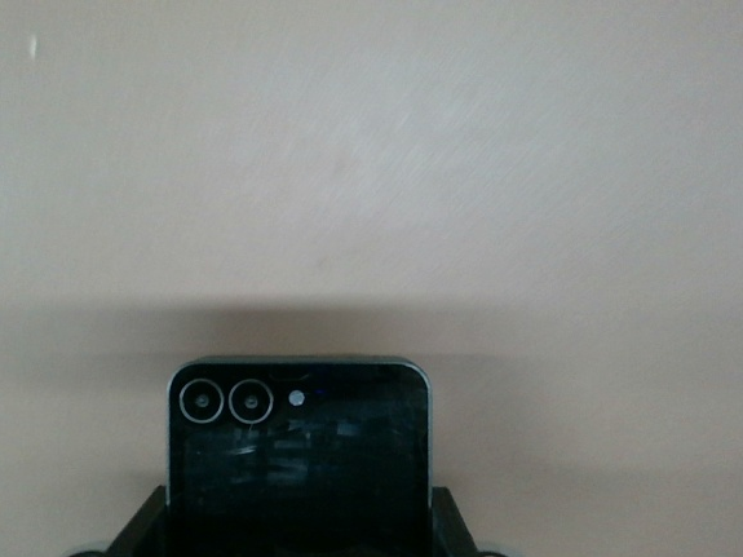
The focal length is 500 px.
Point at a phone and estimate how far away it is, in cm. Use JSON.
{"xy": [299, 494], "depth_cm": 13.4}
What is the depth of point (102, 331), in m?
0.177
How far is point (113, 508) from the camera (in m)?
0.186
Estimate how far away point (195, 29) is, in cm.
16.3
